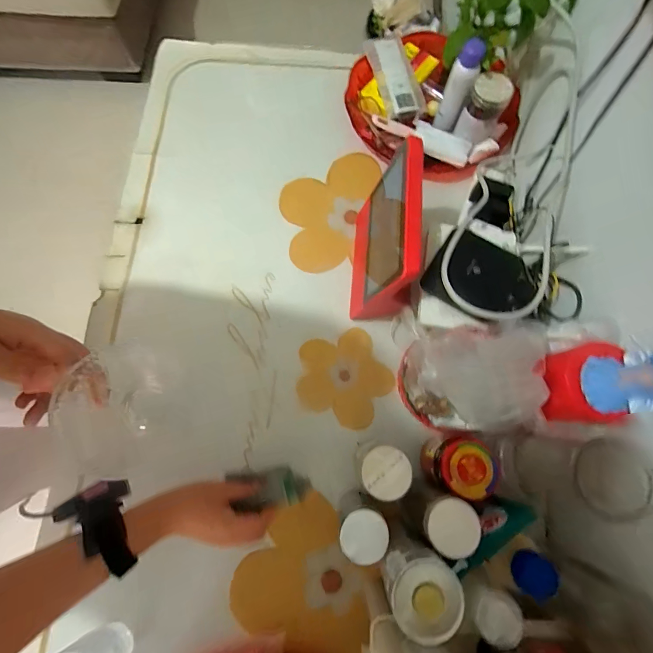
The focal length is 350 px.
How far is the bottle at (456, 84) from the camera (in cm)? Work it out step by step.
Opposite edges: (479, 38), (437, 129)
Actual size ≈ 17.4 cm
Size in pixels = √((479 − 437)² + (129 − 38)²) = 100 px
Depth = focal length × actual size / size in pixels = 350 × 17.4 / 100 = 60.9 cm
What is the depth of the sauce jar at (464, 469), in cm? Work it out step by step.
Opposite edges: (421, 468), (498, 468)
Actual size ≈ 10.6 cm
Size in pixels = 498 − 421 = 77 px
Depth = focal length × actual size / size in pixels = 350 × 10.6 / 77 = 48.2 cm
